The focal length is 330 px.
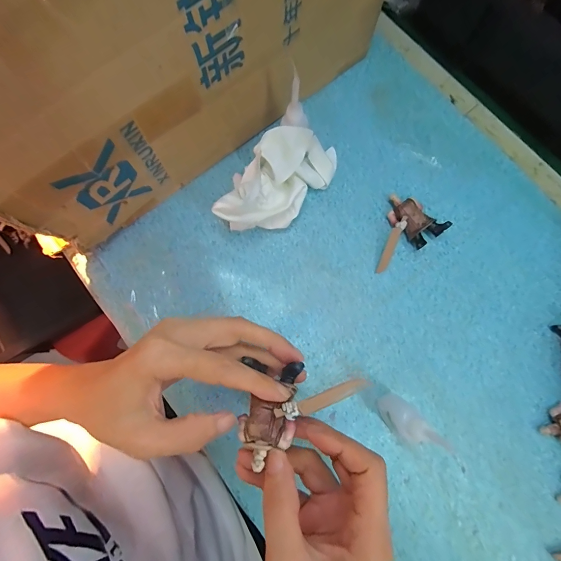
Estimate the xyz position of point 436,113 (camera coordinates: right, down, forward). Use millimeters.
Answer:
(168, -180, 352)

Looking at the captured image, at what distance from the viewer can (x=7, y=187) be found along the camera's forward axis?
7.82 inches

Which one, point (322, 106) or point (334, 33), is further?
point (322, 106)

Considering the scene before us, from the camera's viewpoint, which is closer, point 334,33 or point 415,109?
point 334,33

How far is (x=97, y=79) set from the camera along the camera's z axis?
18.9cm

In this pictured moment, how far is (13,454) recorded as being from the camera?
0.870 ft

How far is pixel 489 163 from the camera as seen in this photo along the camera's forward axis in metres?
0.336

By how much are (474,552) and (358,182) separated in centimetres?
34.4

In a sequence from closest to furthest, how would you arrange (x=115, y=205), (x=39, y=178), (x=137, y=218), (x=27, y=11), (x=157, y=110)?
(x=27, y=11) → (x=39, y=178) → (x=157, y=110) → (x=115, y=205) → (x=137, y=218)

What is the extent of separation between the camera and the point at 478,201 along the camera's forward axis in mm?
330

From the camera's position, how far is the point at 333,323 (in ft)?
1.030

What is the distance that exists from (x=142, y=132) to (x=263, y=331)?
17.3cm

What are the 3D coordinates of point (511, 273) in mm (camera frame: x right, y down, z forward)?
(222, -7, 317)

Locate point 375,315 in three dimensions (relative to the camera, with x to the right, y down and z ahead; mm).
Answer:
(90, 33, 314)

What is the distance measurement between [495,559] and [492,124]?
407mm

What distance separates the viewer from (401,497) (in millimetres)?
287

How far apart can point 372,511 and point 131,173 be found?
0.287 metres

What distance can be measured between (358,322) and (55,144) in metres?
0.268

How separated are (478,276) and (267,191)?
0.217 m

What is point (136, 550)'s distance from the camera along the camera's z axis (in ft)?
0.954

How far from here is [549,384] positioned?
301 millimetres

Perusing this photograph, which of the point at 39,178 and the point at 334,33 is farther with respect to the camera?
the point at 334,33

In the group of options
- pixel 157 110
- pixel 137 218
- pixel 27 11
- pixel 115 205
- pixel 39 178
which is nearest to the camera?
pixel 27 11
